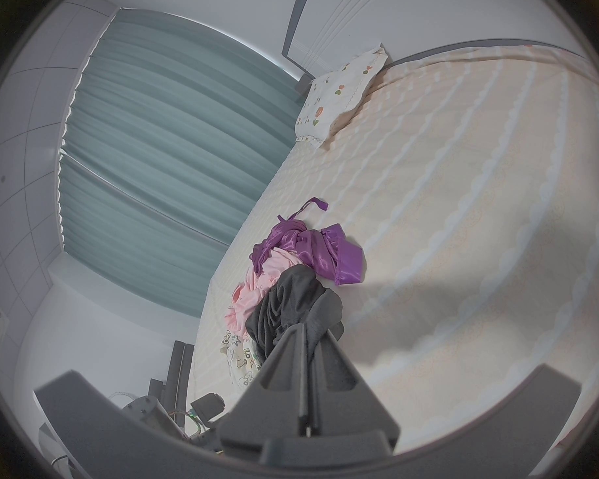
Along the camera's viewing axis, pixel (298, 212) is fifty centimetres out.
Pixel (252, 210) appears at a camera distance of one hundred twenty-four centimetres.
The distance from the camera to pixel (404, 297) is seventeen centimetres.
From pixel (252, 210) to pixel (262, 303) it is one hundred five centimetres.
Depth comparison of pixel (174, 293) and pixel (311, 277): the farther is pixel (174, 293).
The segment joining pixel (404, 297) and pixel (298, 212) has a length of thirty-eight centimetres.
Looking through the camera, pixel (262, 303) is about twenty-nine centimetres away.
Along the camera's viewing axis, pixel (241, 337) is thirty-three centimetres out.
